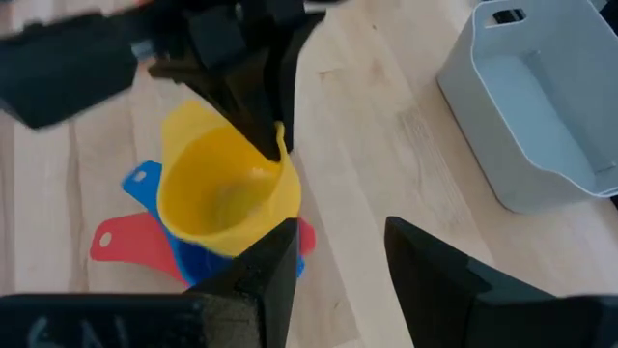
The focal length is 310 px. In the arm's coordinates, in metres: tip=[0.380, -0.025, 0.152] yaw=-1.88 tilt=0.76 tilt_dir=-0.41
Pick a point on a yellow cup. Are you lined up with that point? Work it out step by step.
Yellow cup: pixel (228, 196)
Spot straight below the gripper: (304, 275)
Offset right in the image ~ -0.056 m
Offset up in the image ~ 0.044 m
Image right, in the arm's axes = (cos(yaw), sin(yaw)) = (cos(-1.88), sin(-1.88)) = (-0.304, -0.953)
Image up, in the arm's axes = (-sin(yaw), cos(yaw)) = (0.953, -0.304)
Move = offset right * image right + offset up * image up = -0.056 * (-0.304, -0.953) + 0.044 * (0.953, -0.304) = (0.059, 0.040) m
Goal = tip + move = (0.380, -0.025) + (0.059, 0.040) = (0.439, 0.015) m
Length of the move = sqrt(0.059**2 + 0.040**2) = 0.071 m
Lined up (within 0.02 m)? 0.071 >= 0.02, so no
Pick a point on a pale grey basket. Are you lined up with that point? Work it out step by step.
Pale grey basket: pixel (528, 73)
Spot straight below the gripper: (304, 275)
Offset right in the image ~ 0.263 m
Offset up in the image ~ 0.231 m
Image right, in the arm's axes = (cos(yaw), sin(yaw)) = (cos(-1.88), sin(-1.88)) = (-0.304, -0.953)
Image up, in the arm's axes = (-sin(yaw), cos(yaw)) = (0.953, -0.304)
Move = offset right * image right + offset up * image up = 0.263 * (-0.304, -0.953) + 0.231 * (0.953, -0.304) = (0.140, -0.321) m
Goal = tip + move = (0.380, -0.025) + (0.140, -0.321) = (0.520, -0.346) m
Length of the move = sqrt(0.140**2 + (-0.321)**2) = 0.350 m
Lined up (within 0.02 m)? 0.350 >= 0.02, so no
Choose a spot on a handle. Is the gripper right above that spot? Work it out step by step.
Handle: pixel (133, 230)
Spot straight below the gripper: (304, 275)
Offset right in the image ~ -0.137 m
Offset up in the image ~ 0.032 m
Image right, in the arm's axes = (cos(yaw), sin(yaw)) = (cos(-1.88), sin(-1.88)) = (-0.304, -0.953)
Image up, in the arm's axes = (-sin(yaw), cos(yaw)) = (0.953, -0.304)
Move = offset right * image right + offset up * image up = -0.137 * (-0.304, -0.953) + 0.032 * (0.953, -0.304) = (0.072, 0.121) m
Goal = tip + move = (0.380, -0.025) + (0.072, 0.121) = (0.452, 0.096) m
Length of the move = sqrt(0.072**2 + 0.121**2) = 0.141 m
Lined up (within 0.02 m)? 0.141 >= 0.02, so no
